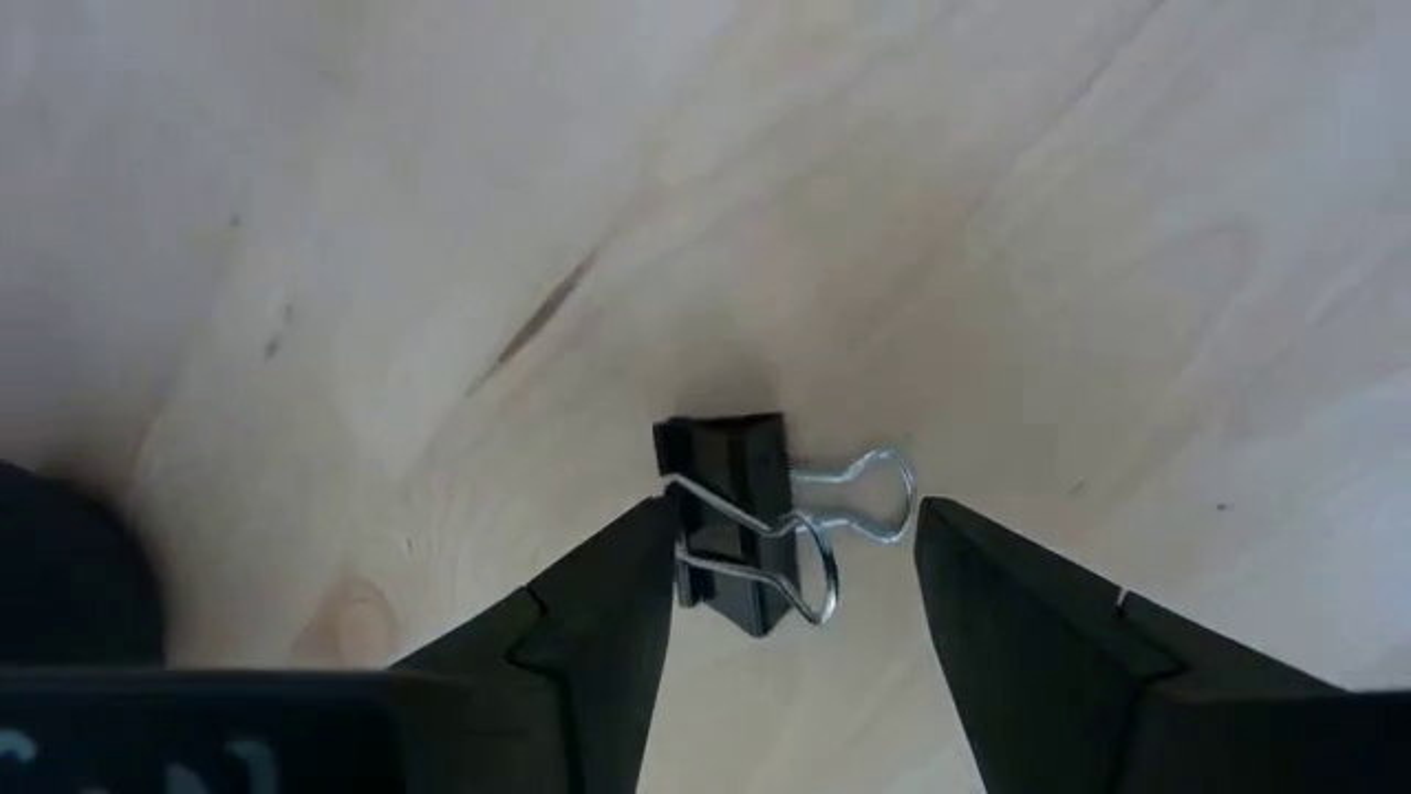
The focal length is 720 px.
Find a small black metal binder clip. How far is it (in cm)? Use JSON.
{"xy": [728, 470], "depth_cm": 11.1}
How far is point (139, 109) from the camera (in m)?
0.126
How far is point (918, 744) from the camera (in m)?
0.130
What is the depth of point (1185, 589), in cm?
11.6
